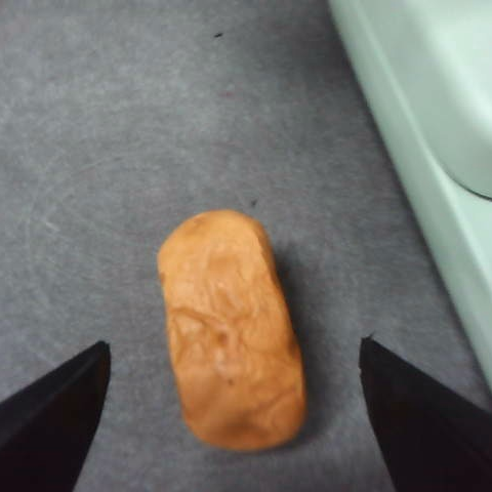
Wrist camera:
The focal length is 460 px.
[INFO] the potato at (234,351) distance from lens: 16 cm.
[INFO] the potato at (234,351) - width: 4 cm.
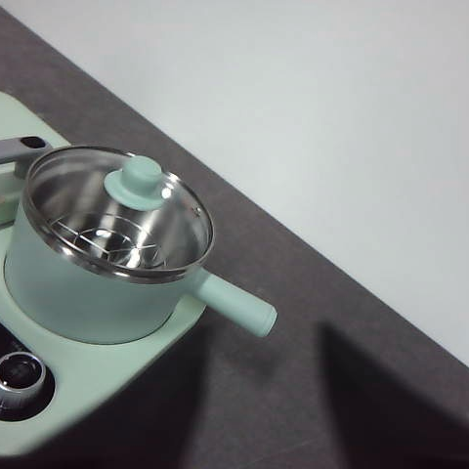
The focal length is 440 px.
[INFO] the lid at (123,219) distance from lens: 43 cm.
